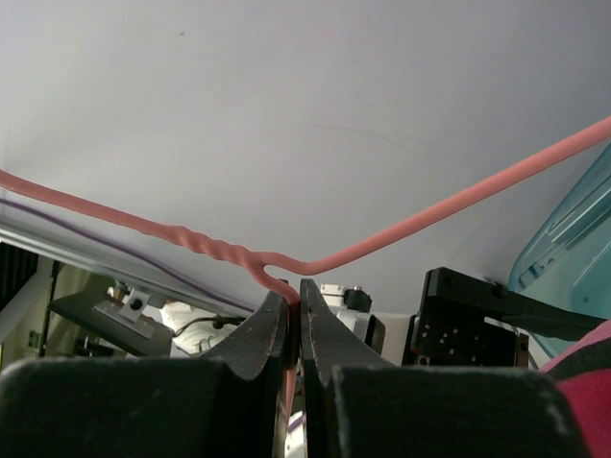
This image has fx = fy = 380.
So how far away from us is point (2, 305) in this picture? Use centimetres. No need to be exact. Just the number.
358
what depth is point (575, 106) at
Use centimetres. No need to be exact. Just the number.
51
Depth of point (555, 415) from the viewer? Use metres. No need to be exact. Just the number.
0.03
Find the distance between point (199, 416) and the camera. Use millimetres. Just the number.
30
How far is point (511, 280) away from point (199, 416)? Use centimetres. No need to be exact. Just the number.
75
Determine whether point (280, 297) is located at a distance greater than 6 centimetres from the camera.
Yes
